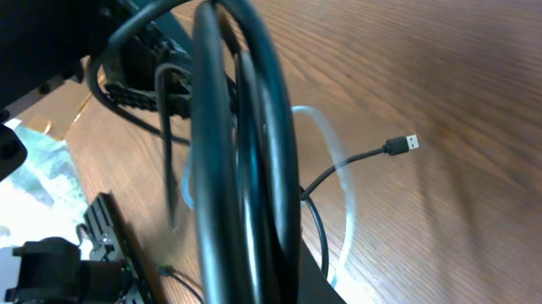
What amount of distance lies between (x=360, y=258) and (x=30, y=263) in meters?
0.379

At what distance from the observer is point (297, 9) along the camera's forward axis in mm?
486

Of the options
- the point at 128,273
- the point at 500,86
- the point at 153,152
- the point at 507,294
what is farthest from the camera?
the point at 153,152

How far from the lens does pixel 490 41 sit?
313 mm

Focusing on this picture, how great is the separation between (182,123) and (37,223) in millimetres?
712

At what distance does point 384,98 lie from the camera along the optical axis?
1.157 feet

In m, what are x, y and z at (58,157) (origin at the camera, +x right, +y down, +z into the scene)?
(-0.617, 0.016, 0.826)

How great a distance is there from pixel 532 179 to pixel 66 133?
96.8 centimetres

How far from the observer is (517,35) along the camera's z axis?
302 millimetres

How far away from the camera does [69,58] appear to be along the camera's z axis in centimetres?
12.2

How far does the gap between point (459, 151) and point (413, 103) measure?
0.237 feet

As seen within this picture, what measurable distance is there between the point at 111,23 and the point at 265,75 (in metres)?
0.087

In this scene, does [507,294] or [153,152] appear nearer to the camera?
[507,294]

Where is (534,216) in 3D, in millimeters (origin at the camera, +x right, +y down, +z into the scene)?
(220, 53, 249)

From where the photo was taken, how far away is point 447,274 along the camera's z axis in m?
0.264

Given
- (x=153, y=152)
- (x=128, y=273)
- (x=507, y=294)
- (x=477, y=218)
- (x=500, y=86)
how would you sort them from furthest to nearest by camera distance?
(x=153, y=152), (x=128, y=273), (x=500, y=86), (x=477, y=218), (x=507, y=294)

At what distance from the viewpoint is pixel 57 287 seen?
1.127 ft

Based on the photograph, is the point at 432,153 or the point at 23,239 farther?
the point at 23,239

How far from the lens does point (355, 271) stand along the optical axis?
0.304m

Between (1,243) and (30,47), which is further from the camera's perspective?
(1,243)

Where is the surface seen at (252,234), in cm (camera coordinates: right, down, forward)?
(-0.4, 1.8, 6.4)

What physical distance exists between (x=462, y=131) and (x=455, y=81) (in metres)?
0.059

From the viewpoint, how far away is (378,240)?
302 mm
